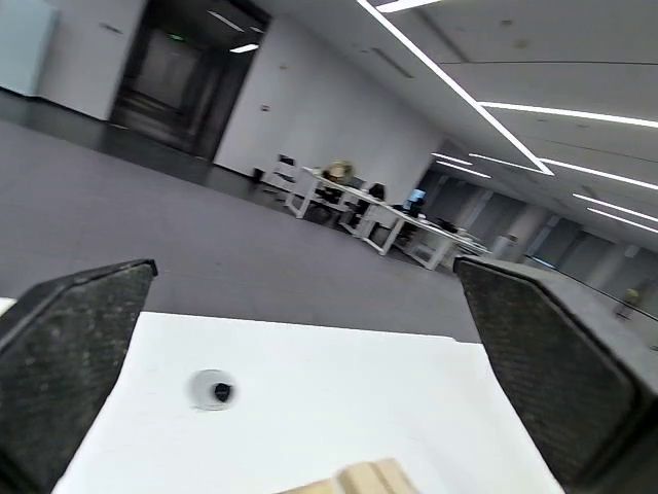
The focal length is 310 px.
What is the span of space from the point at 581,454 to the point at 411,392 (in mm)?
547

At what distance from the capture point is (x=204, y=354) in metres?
0.408

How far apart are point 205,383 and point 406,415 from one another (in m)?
0.308

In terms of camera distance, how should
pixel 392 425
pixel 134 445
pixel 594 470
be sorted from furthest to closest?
1. pixel 392 425
2. pixel 134 445
3. pixel 594 470

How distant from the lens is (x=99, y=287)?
0.069m

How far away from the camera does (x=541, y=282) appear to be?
0.063 metres

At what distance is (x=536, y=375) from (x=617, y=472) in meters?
0.019

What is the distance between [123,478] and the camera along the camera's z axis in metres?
0.248

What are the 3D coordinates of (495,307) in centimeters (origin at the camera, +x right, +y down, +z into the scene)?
(4.1, 1.2, 7.5)

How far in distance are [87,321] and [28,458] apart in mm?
25

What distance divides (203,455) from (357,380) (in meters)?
0.271

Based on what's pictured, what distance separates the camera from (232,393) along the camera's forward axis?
37.2 cm

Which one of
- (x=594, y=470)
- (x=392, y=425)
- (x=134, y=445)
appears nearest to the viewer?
(x=594, y=470)

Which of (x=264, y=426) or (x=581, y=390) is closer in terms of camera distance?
(x=581, y=390)

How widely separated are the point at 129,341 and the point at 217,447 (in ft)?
0.926

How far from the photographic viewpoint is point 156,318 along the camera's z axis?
43.1 cm

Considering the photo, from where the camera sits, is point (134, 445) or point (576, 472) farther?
point (134, 445)

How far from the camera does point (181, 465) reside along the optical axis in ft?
0.907

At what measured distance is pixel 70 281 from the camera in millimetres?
62

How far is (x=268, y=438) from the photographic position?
0.339m

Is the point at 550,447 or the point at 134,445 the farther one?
the point at 134,445

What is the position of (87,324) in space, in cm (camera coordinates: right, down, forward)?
(-5.0, 1.4, 6.6)

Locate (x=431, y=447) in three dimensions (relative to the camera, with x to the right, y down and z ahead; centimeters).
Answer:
(15.2, 26.7, 44.1)
